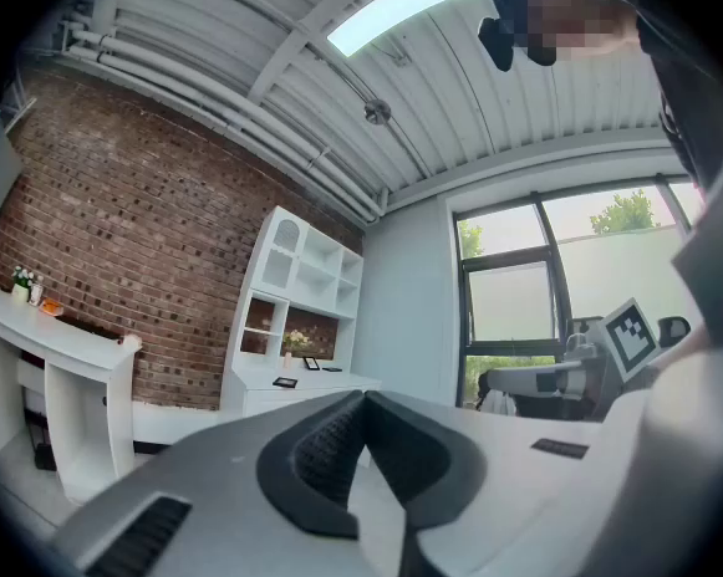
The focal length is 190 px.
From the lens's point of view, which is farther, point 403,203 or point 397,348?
point 403,203

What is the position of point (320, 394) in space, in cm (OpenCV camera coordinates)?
(-22.8, 59.0, 93.9)

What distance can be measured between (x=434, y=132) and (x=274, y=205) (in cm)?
165.5

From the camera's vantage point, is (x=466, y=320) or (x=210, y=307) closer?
(x=210, y=307)

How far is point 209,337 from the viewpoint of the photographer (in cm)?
105.7

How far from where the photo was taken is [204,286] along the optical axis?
1.07 metres

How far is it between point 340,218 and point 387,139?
1.02 m

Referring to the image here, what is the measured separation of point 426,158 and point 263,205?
169.4 centimetres

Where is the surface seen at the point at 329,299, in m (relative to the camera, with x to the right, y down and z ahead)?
(-0.277, 0.090, 1.586)

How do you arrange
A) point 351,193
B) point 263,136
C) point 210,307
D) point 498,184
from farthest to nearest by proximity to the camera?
1. point 351,193
2. point 498,184
3. point 263,136
4. point 210,307

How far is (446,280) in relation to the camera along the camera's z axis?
5.177 feet

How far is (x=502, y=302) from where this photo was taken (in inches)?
58.27

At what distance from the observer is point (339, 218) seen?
2180 millimetres

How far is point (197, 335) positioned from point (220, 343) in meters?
0.18

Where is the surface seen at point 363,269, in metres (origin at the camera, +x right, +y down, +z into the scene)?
(0.030, -0.238, 2.286)

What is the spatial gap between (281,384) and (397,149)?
222.6 centimetres

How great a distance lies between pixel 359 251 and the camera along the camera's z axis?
2.38 m

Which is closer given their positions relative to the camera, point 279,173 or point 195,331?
point 195,331

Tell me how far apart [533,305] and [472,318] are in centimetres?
56.6

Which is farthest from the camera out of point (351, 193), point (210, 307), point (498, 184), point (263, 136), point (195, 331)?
point (351, 193)

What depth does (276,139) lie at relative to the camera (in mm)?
1286

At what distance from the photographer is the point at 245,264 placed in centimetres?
132.1

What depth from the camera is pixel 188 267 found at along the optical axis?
99.7 cm
